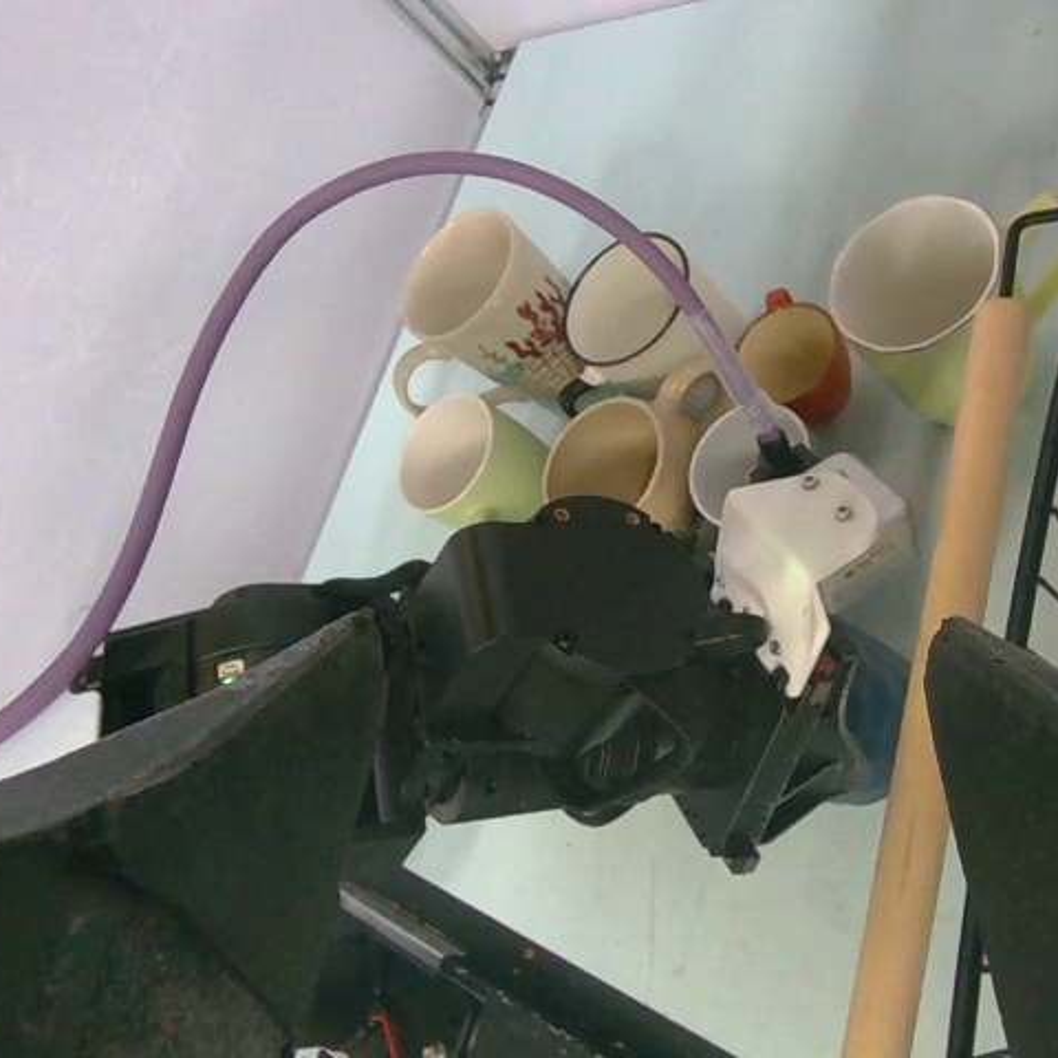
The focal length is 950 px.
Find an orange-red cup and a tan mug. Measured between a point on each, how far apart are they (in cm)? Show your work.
Orange-red cup: pixel (794, 353), depth ≈ 54.7 cm
Tan mug: pixel (488, 292), depth ≈ 60.9 cm
Gap across the image ≈ 19.4 cm
Depth gap = 60.9 − 54.7 = 6.2 cm
Straight-line distance = √(gap across the image² + depth gap²) = √(19.4² + 6.2²) = 20.4 cm
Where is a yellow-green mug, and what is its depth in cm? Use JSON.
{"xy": [918, 263], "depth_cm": 47.3}
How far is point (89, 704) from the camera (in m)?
0.267
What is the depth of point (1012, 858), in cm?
11.3
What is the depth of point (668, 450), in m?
0.518
